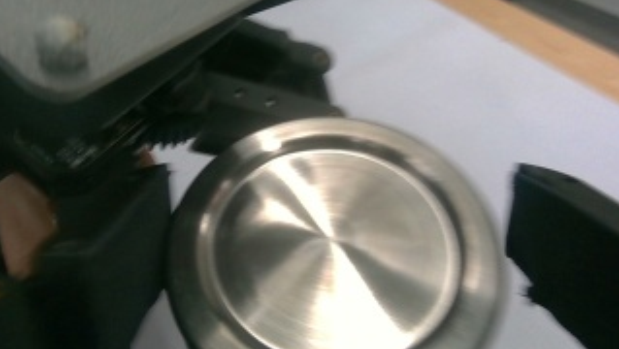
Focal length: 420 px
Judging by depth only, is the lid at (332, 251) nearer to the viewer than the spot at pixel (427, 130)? Yes
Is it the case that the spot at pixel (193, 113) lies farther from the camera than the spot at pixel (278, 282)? Yes
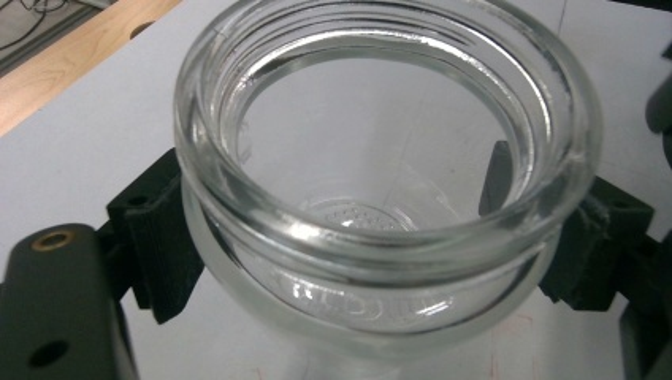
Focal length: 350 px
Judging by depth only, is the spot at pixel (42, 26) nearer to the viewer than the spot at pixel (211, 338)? No
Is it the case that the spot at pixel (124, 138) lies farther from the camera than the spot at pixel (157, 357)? Yes
